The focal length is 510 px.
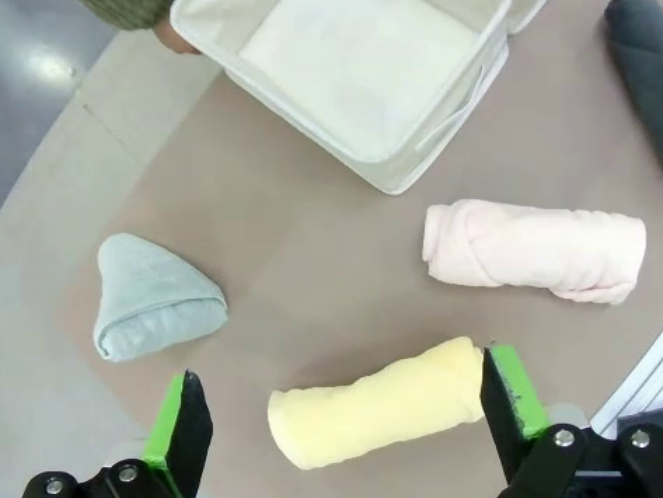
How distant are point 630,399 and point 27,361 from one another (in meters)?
1.967

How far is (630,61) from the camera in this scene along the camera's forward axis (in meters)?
0.440

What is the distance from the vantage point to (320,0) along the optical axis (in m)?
0.565

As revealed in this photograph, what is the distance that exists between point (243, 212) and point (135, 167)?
120.5 cm

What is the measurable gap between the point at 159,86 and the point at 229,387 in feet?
4.440

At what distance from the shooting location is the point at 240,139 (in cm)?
58.6

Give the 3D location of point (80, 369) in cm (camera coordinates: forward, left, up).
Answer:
(165.2, 90.0, -44.9)

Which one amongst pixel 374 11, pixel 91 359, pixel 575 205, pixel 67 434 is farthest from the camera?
pixel 67 434

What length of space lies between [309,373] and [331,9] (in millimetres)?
427

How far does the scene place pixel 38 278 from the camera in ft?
5.612

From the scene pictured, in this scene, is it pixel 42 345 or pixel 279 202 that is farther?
pixel 42 345

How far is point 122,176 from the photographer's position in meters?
1.632

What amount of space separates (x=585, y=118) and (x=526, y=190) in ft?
0.352

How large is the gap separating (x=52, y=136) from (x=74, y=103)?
16.2 centimetres

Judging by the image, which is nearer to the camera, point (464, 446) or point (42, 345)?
point (464, 446)

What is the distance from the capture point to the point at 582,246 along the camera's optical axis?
0.423 meters

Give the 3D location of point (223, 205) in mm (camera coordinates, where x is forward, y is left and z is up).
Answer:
(589, 127, 51)

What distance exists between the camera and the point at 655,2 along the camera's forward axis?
0.420 metres

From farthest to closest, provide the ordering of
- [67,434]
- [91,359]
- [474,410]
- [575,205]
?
[67,434], [91,359], [575,205], [474,410]

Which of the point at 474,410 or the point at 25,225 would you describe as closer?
the point at 474,410

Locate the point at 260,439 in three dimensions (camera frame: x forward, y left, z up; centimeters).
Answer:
(56.9, 8.1, -22.6)

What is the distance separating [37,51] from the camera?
1811 millimetres

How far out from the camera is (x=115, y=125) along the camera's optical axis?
165.3 centimetres
